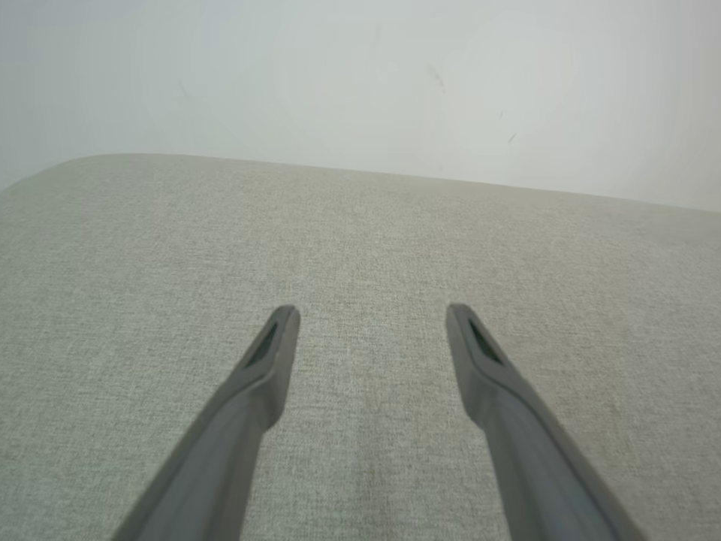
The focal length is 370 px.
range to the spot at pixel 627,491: 0.159 m.
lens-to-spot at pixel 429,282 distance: 0.245 m.
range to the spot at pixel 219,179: 0.358 m.
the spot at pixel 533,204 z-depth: 0.374 m.
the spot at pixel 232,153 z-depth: 0.666 m.
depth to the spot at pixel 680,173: 0.689 m.
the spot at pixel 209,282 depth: 0.229 m.
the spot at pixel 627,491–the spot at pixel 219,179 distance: 0.374 m.
